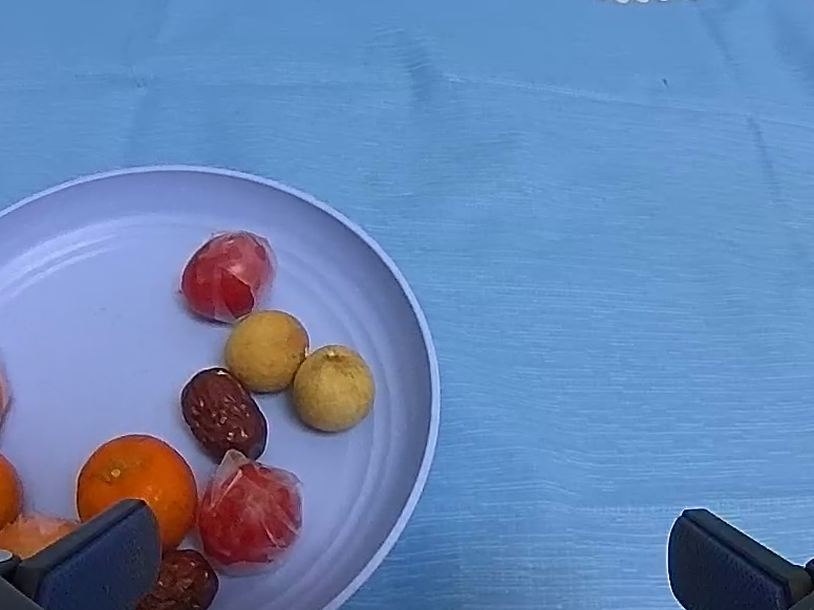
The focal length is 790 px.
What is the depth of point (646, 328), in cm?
29.6
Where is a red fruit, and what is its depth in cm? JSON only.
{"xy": [250, 506], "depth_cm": 21.0}
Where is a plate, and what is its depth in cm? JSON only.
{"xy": [68, 280], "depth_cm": 28.7}
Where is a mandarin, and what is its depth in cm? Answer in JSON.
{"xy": [145, 469], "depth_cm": 21.3}
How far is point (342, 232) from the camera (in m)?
0.283
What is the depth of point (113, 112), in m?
0.356
